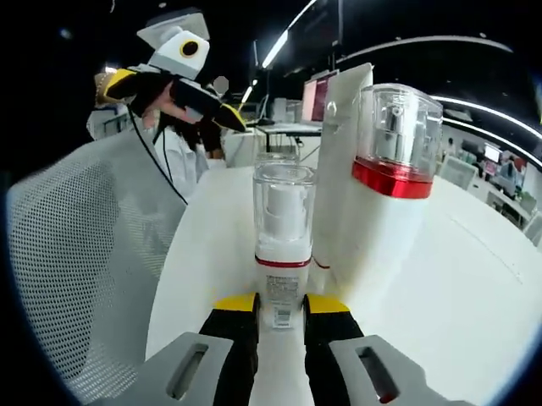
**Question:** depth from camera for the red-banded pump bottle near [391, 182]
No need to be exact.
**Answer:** Seen from the camera, the red-banded pump bottle near [391, 182] lies at a depth of 0.06 meters.

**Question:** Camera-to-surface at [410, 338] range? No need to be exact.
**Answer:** The camera sees the surface at [410, 338] at a depth of 0.10 meters.

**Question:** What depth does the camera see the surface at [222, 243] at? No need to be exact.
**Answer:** The surface at [222, 243] is at a depth of 0.22 meters.

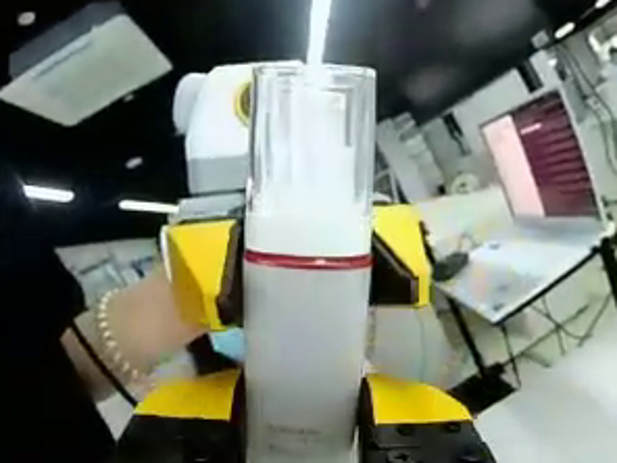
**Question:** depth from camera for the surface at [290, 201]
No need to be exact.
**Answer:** Seen from the camera, the surface at [290, 201] lies at a depth of 0.10 meters.

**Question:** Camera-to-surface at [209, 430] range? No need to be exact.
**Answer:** The camera sees the surface at [209, 430] at a depth of 0.08 meters.

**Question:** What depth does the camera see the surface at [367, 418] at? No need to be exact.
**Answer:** The surface at [367, 418] is at a depth of 0.09 meters.

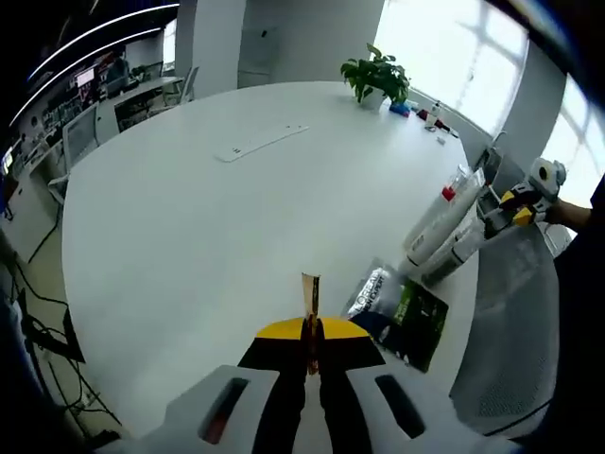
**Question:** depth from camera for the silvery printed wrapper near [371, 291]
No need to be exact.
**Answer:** Seen from the camera, the silvery printed wrapper near [371, 291] lies at a depth of 0.25 meters.

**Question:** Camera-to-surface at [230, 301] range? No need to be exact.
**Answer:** The camera sees the surface at [230, 301] at a depth of 0.22 meters.

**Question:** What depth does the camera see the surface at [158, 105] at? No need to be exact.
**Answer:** The surface at [158, 105] is at a depth of 1.79 meters.

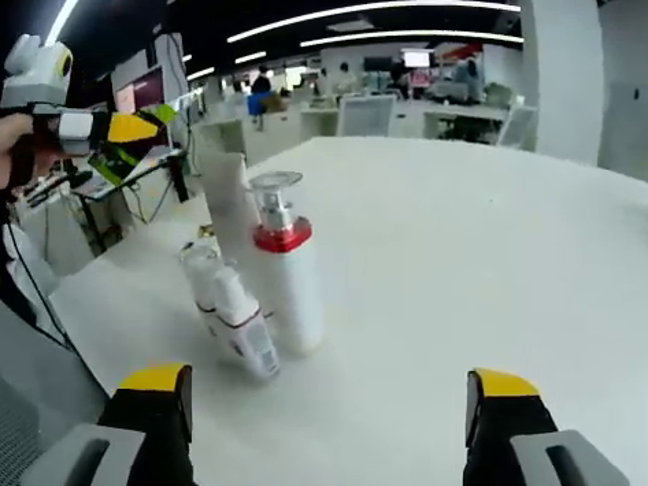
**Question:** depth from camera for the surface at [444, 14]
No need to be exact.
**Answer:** Seen from the camera, the surface at [444, 14] lies at a depth of 3.72 meters.

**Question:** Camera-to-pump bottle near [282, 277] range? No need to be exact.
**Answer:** The camera sees the pump bottle near [282, 277] at a depth of 0.21 meters.

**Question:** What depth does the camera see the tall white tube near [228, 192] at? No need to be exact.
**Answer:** The tall white tube near [228, 192] is at a depth of 0.21 meters.

